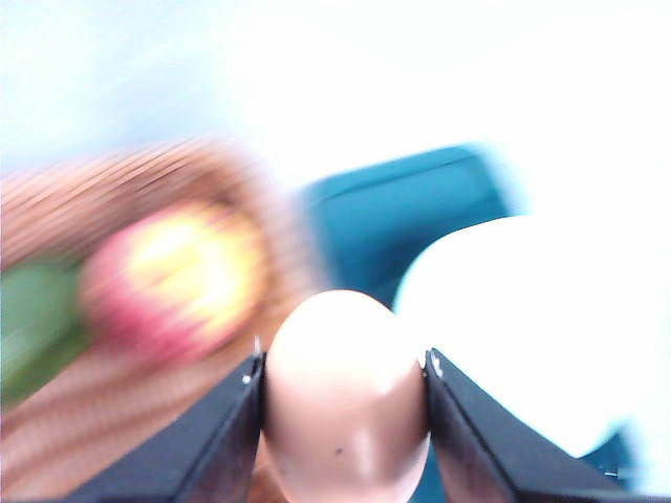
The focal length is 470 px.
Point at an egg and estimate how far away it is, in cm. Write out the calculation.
Location: (345, 396)
Edge pixels: (265, 396), (425, 396)
Apparent size = 425 - 265 = 160 px
Real size ≈ 3.8 cm
Distance = focal length * real size / apparent size = 470 * 3.8 / 160 = 11.2 cm
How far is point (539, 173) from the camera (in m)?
0.395
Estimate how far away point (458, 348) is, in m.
0.306
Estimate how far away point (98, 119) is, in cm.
31.9
